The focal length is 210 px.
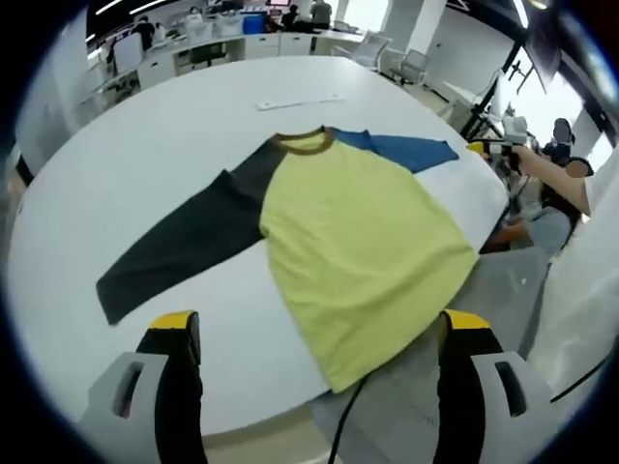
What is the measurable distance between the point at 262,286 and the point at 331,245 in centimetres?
11.3

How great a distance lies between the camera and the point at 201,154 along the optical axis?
351mm

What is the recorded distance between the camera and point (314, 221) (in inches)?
12.19

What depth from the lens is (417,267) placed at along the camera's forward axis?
297 mm

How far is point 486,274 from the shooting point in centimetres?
31.1

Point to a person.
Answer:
(566, 179)

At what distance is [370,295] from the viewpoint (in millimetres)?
261

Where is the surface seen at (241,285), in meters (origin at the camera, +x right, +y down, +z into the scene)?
(-0.100, 0.076, 0.247)

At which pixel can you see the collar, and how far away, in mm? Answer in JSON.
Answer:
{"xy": [305, 142], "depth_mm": 403}

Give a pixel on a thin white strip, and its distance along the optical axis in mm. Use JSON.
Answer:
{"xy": [300, 101], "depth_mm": 510}

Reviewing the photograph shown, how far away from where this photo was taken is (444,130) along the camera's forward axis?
617mm

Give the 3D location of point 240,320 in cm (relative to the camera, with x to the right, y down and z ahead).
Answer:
(-9.6, 11.5, 22.4)

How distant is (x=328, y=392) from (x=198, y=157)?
457mm

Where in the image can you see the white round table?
[145,135]

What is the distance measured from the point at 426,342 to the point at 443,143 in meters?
0.601

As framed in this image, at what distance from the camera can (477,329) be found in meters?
0.069

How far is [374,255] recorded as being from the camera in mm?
298

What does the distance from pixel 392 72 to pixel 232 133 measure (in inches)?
141.61

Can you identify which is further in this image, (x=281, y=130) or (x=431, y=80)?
(x=431, y=80)

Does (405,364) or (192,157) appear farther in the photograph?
(192,157)

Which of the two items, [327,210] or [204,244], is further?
[327,210]
